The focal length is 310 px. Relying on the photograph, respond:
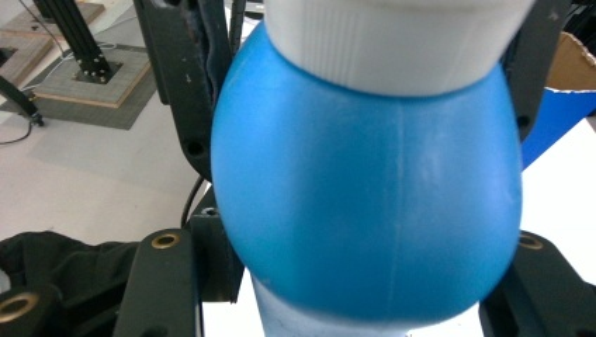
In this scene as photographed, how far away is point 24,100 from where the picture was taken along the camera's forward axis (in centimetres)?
122.1

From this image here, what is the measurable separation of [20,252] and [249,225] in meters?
0.488

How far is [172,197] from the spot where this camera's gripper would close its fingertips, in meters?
1.135

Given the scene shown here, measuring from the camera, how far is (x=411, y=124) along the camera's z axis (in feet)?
0.167

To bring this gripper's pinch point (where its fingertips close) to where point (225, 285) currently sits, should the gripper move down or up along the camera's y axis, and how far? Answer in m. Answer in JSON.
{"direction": "down", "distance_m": 0.027}

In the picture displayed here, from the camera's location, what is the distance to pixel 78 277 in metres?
0.391

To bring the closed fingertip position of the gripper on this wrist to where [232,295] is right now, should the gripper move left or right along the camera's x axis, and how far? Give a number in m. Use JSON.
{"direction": "left", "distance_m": 0.028}

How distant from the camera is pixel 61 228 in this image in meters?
1.048

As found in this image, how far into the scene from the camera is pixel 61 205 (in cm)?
109.8

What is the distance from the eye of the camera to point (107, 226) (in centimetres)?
105.6

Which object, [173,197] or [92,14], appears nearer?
[173,197]

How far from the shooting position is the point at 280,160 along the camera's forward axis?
5.5 cm

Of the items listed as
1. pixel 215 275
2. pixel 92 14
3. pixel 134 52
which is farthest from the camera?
pixel 92 14

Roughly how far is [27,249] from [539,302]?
524mm

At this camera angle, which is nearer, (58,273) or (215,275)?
(215,275)

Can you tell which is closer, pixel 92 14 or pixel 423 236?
pixel 423 236

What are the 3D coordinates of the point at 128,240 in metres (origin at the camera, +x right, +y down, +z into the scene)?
(-0.571, 0.247, 1.028)

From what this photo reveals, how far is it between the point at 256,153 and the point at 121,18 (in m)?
2.307

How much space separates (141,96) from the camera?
4.778 ft

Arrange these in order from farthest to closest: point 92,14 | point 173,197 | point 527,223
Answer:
point 92,14 > point 173,197 > point 527,223

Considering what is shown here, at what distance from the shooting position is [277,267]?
0.060m

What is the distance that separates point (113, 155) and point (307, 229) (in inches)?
55.56

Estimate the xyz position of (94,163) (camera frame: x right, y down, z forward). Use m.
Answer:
(-0.811, -0.018, 1.216)

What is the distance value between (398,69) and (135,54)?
1.889 m

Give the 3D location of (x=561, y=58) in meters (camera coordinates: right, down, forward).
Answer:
(0.293, -0.122, 0.337)

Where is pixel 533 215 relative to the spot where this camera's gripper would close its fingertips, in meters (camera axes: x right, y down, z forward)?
(0.287, 0.053, 0.268)

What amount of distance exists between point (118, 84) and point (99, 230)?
30.01 inches
